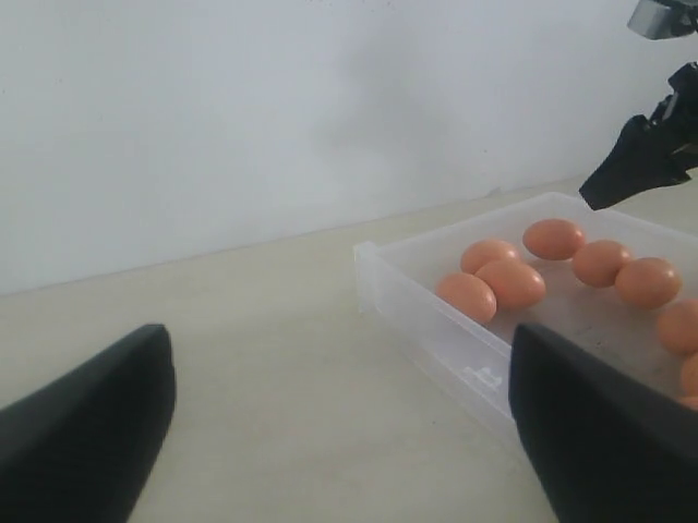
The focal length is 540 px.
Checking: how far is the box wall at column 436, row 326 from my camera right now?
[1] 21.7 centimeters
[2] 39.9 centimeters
[2]
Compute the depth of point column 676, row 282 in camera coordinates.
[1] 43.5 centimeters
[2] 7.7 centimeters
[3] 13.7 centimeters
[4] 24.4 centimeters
[1]
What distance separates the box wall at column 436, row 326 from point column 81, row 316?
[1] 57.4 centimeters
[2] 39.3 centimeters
[2]
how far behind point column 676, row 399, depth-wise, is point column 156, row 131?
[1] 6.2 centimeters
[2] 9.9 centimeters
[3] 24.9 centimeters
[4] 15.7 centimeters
[3]
